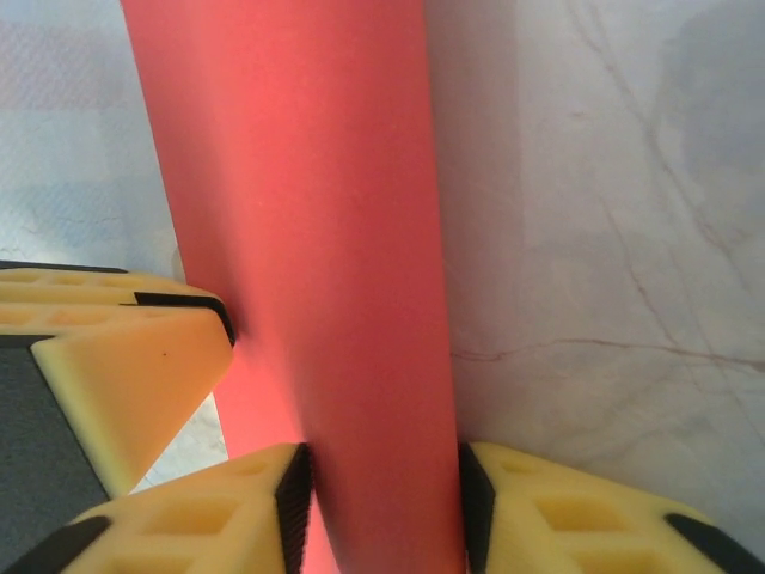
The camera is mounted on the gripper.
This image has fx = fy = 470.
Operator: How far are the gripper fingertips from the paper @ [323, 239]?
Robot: approx. 4.8cm
